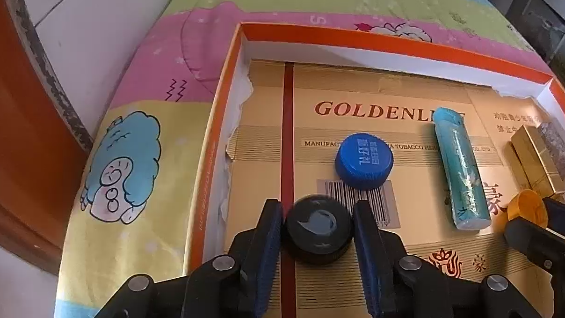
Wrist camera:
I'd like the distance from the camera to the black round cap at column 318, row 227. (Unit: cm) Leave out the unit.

11.6

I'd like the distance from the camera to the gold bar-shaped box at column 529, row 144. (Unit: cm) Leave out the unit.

17.2

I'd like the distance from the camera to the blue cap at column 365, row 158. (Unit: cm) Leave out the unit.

14.3

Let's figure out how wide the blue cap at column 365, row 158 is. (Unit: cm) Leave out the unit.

2.9

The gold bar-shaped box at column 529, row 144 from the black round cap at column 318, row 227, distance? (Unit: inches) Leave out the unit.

6.6

